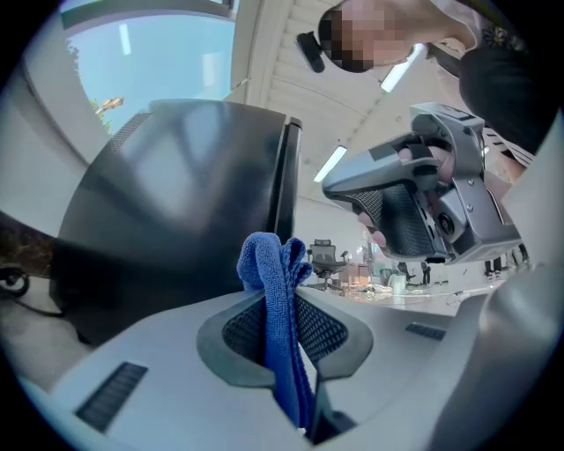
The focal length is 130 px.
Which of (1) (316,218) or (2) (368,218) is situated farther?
(1) (316,218)

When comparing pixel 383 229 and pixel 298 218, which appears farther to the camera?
pixel 298 218

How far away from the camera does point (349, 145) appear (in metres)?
2.52

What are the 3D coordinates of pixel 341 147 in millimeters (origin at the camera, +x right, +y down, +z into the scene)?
(1330, -1675, 2558)

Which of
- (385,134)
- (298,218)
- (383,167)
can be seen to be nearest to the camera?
(383,167)

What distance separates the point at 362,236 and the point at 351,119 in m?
4.03

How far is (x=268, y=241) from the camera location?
9.7 cm

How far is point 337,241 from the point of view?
416.5 centimetres

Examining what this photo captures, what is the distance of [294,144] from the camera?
0.727 feet

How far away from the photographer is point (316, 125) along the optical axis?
2247 millimetres

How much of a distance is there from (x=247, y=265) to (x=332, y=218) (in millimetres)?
4755

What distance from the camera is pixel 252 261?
0.10 metres

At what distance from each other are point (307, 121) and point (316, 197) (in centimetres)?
249.7

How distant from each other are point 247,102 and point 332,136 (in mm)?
1778

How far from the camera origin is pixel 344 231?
440.8 cm

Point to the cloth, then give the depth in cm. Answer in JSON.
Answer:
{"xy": [273, 290], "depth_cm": 8.2}

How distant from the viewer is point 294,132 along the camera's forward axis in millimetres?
231

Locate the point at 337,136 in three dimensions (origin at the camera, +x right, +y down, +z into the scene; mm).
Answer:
(1189, -1830, 2372)

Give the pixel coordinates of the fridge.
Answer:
(175, 203)
